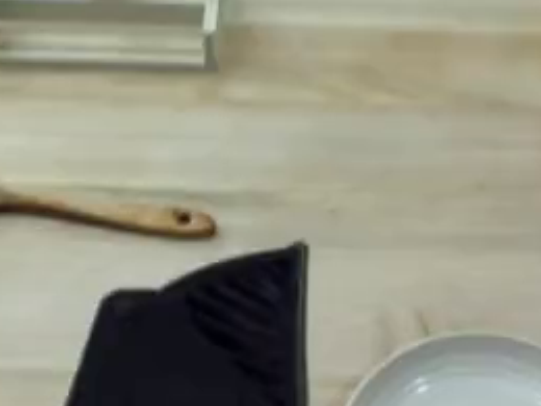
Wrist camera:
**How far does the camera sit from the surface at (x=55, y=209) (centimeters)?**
51.4

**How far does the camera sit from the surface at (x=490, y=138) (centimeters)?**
56.4

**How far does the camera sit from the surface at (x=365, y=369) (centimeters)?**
45.1

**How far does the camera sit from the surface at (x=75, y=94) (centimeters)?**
59.4

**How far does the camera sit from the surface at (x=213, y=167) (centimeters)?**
54.7

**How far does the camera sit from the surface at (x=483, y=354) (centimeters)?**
44.0

